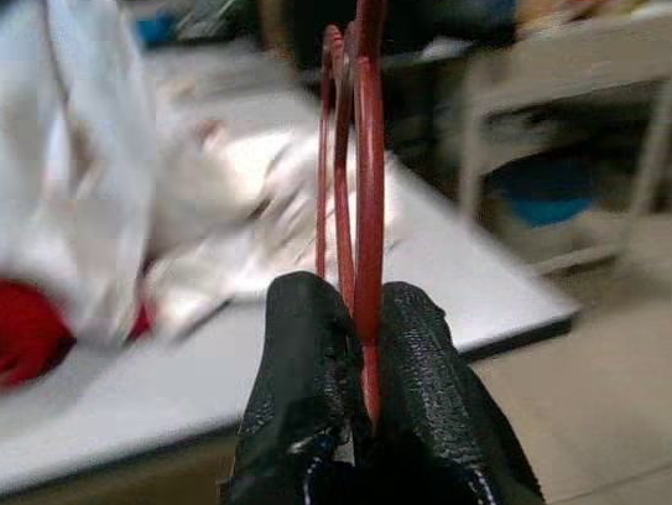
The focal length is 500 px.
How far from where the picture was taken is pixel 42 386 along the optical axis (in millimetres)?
278

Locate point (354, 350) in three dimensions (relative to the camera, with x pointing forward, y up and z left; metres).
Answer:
(0.068, -0.013, -0.002)

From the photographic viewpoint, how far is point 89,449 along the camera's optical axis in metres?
0.241

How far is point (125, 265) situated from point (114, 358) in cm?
5.9

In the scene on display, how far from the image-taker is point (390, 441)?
6.3cm

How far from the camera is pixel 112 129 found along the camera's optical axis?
0.316m

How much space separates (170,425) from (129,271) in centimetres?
11.0

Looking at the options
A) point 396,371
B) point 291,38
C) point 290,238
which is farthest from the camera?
point 291,38

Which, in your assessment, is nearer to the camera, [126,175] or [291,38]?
[126,175]

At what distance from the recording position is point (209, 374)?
0.921ft

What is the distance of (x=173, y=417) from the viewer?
10.10 inches

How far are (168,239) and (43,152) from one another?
96 millimetres

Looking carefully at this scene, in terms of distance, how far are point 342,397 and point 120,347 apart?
0.912ft

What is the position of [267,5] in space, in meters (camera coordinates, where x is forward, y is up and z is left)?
(1.009, 0.497, 0.138)

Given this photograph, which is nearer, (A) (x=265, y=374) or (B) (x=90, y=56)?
(A) (x=265, y=374)

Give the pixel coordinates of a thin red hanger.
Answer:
(368, 147)

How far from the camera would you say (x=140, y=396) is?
26.9cm

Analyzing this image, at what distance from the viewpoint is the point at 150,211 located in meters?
0.338
